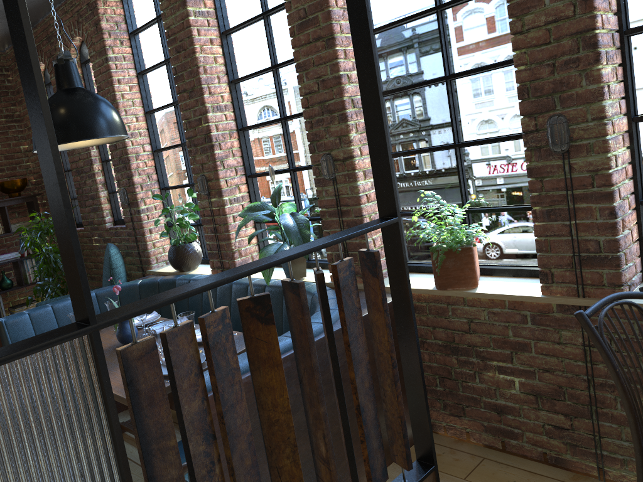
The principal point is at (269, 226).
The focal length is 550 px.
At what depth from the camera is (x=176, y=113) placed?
15.0ft

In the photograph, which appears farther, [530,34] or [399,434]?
[530,34]

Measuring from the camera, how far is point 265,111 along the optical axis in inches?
150

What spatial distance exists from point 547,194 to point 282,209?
1.77 m

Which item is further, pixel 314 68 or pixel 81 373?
pixel 314 68

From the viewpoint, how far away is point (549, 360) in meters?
2.42

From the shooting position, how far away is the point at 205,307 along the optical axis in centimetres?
397

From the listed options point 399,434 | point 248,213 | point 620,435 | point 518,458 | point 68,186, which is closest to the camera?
point 399,434

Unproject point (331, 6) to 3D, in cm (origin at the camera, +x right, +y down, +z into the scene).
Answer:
(33, -115, 289)

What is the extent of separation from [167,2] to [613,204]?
3069 mm

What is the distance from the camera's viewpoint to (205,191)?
3.97 metres

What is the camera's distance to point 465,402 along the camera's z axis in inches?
110

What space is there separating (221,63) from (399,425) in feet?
10.5

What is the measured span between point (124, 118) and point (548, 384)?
3748 mm

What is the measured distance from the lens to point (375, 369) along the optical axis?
270 cm

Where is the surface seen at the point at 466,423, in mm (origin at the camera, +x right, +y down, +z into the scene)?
(1004, 999, 2809)

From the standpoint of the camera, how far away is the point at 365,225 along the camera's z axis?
1187 millimetres

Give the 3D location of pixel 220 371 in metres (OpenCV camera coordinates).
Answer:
(-0.08, 0.24, 0.91)

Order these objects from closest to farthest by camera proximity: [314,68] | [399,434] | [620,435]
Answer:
[399,434] < [620,435] < [314,68]

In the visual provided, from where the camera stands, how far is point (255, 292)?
140 inches

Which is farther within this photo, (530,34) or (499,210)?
(499,210)

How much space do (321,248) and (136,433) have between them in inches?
18.3

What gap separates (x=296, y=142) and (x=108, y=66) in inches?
79.1
